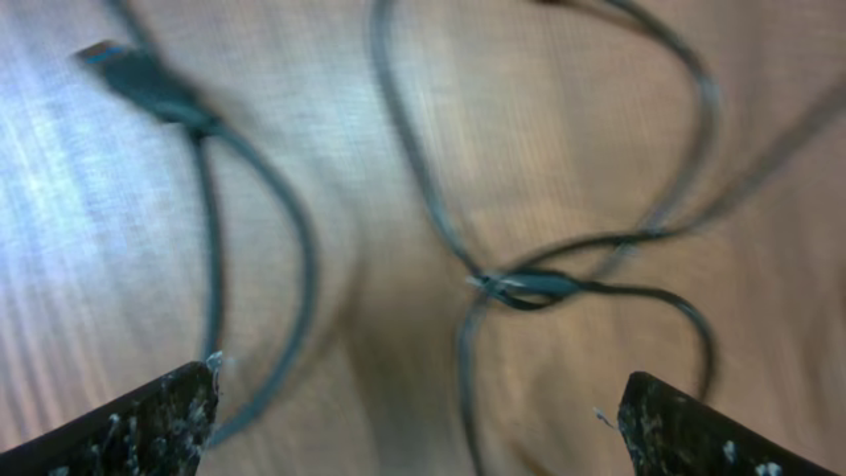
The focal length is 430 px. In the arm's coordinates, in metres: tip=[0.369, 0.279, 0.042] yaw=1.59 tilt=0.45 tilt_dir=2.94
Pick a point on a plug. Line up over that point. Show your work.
Plug: at (151, 86)
Where the gripper would land: (404, 332)
Gap right in the image ≈ -0.082 m
Gap up in the image ≈ 0.081 m
Image right, in the arm's axes = (cos(yaw), sin(yaw)) = (cos(1.59), sin(1.59)) = (-0.019, 1.000)
Image up, in the arm's axes = (-sin(yaw), cos(yaw)) = (-1.000, -0.019)
Move = gap right × image right + gap up × image up = -0.082 × (-0.019, 1.000) + 0.081 × (-1.000, -0.019) = (-0.079, -0.084) m
Target = tip + move = (0.369, 0.279) + (-0.079, -0.084) = (0.290, 0.195) m
Length of the move = √((-0.079)² + (-0.084)²) = 0.115 m
Lined up already (within 0.02 m)? 0.115 ≥ 0.02, so no
